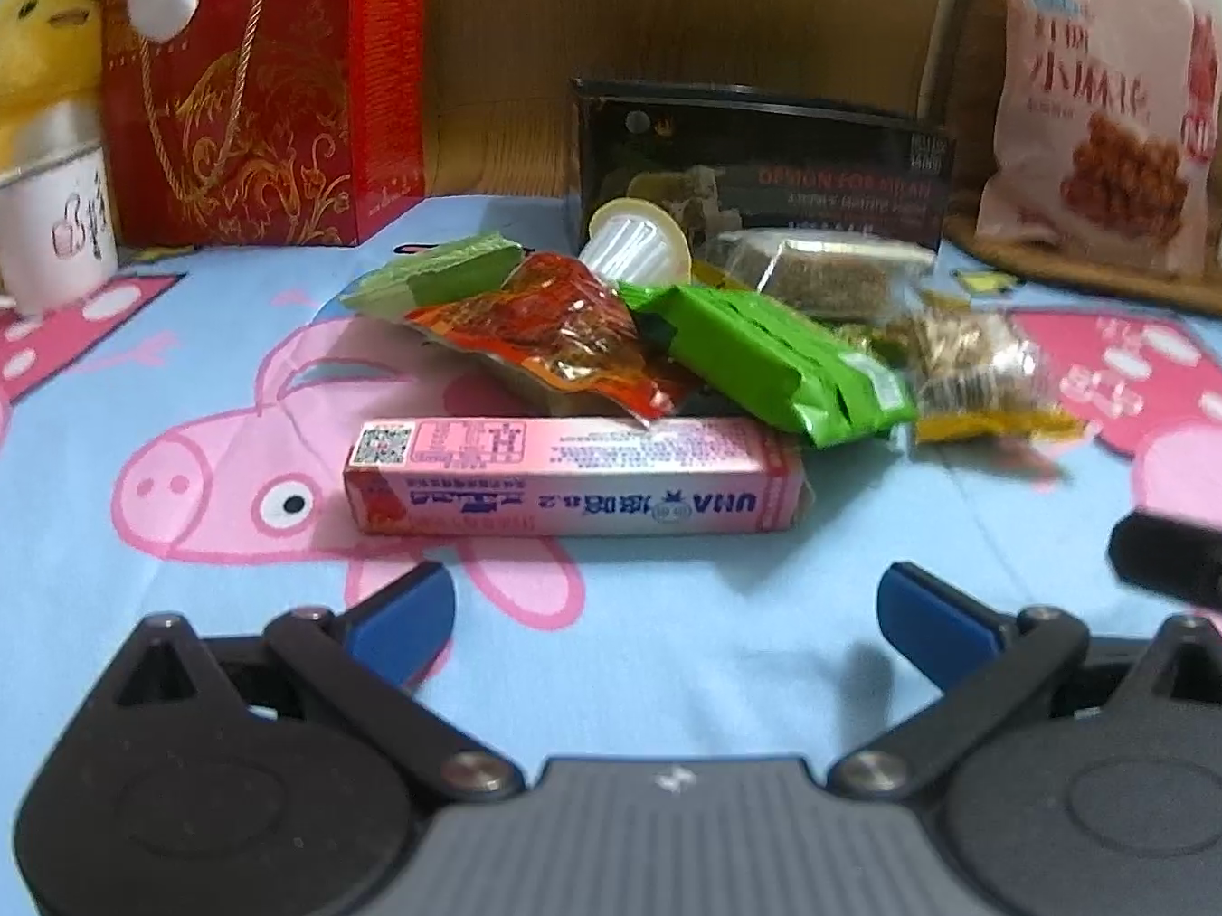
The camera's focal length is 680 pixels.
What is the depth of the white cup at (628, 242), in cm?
27.9
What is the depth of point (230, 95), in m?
0.290
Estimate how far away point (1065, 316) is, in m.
0.328
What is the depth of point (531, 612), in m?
0.149
